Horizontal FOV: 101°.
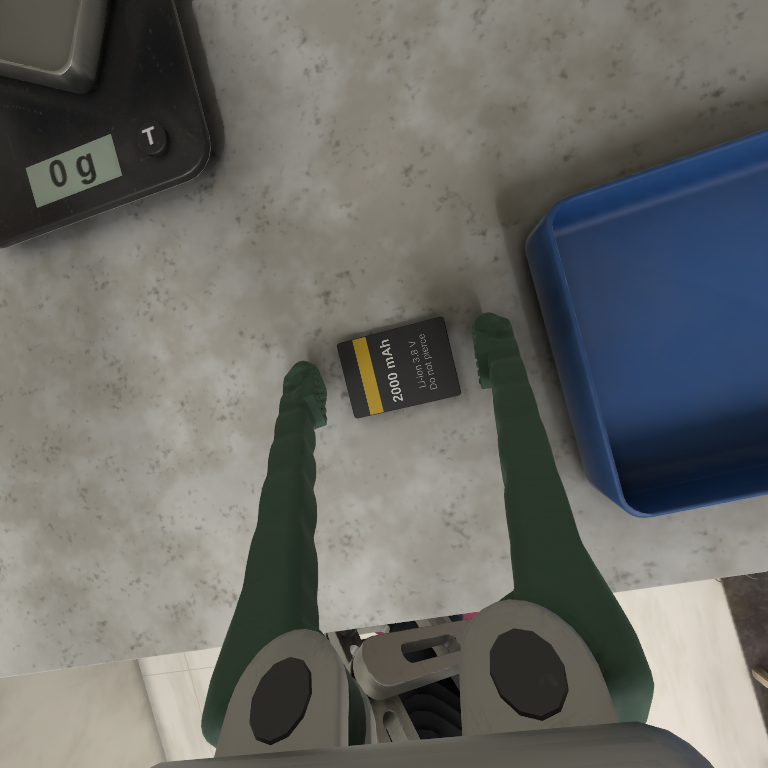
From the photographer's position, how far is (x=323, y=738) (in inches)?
1.62

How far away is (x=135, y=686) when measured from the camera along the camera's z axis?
3.855 feet

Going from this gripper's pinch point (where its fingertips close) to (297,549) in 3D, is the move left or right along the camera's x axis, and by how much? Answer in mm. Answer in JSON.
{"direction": "left", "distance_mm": 26}

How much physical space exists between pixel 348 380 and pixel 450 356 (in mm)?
61

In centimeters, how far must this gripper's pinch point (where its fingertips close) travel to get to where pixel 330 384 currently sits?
4.7

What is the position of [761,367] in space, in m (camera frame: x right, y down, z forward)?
(0.194, -0.008, 0.163)

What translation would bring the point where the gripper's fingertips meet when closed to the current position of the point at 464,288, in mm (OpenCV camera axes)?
(40, -41, 8)

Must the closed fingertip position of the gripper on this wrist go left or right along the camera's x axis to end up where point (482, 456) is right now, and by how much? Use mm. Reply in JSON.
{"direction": "right", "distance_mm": 52}

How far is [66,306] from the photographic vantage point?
0.697ft

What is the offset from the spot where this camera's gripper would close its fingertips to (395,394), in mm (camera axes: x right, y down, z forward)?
(1, 20, 11)

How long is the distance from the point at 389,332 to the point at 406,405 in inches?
1.70

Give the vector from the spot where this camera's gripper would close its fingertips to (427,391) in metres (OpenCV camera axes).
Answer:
(0.019, 0.018, 0.009)

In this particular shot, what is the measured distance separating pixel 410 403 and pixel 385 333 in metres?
0.04

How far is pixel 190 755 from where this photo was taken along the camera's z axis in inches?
47.41

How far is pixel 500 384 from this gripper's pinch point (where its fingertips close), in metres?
0.07

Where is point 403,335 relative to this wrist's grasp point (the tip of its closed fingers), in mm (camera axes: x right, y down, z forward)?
(5, -14, 8)

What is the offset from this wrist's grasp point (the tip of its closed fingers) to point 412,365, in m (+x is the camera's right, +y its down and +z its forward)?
(0.010, 0.003, 0.009)

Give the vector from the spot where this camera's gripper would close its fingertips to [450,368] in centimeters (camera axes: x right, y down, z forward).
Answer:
(3.1, 0.5, 0.6)

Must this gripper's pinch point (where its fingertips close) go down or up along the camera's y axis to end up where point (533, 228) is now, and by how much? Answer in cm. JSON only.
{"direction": "up", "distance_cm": 7.2}

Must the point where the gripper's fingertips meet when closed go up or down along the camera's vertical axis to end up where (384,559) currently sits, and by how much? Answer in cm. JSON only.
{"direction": "down", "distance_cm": 12.3}
